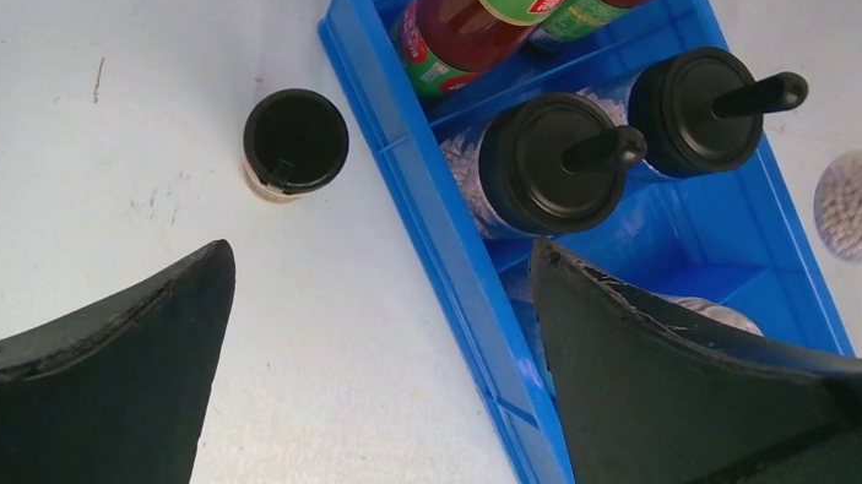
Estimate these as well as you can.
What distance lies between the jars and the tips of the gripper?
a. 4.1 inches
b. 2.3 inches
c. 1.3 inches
a.
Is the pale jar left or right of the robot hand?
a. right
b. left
a.
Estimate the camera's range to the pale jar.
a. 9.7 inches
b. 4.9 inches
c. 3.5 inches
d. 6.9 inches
a.
